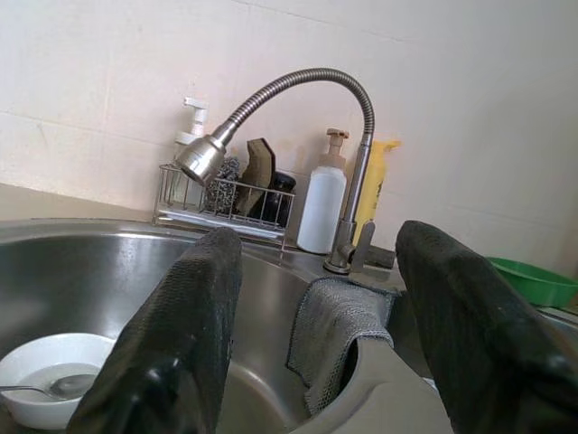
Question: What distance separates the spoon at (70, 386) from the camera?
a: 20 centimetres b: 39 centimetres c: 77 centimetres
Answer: b

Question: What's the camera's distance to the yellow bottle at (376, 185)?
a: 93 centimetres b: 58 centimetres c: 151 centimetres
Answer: b

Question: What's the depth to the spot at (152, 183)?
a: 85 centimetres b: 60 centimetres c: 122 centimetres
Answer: b

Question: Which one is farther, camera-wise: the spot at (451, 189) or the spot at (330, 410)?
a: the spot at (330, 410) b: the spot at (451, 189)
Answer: b

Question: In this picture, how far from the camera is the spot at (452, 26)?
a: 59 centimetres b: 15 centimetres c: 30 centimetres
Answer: a

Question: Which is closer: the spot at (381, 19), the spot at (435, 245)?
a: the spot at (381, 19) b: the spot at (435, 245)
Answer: b

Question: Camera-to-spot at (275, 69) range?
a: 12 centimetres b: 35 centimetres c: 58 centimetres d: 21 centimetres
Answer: c

